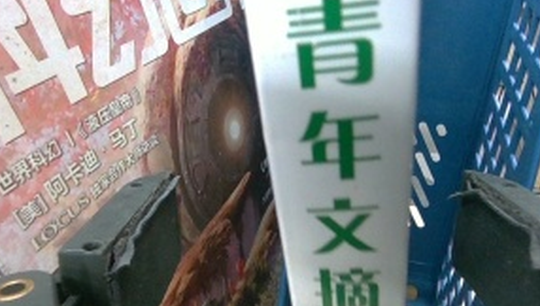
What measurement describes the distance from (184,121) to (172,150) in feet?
0.044

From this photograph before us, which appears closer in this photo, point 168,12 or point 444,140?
point 168,12

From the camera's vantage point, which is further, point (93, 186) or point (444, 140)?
point (444, 140)

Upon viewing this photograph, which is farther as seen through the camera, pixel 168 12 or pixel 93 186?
pixel 168 12

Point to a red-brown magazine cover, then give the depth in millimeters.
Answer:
(70, 85), 118 millimeters

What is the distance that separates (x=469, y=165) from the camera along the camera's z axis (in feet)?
0.816

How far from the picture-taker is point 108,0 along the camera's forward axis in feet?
0.430

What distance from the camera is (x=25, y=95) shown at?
105mm

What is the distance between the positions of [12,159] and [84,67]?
3.5 cm

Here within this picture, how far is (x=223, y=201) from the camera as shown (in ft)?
0.635

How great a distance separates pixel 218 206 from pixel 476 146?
0.155 m

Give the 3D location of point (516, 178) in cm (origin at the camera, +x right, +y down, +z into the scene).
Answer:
(9.4, 1.0, 15.2)

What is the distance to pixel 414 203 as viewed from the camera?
28.8 centimetres

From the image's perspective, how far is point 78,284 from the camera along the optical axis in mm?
66

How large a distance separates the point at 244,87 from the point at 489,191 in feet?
0.483

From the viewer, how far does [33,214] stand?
105 millimetres

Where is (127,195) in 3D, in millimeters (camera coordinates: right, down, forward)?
(-29, 9, 85)

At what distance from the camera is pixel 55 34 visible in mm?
114
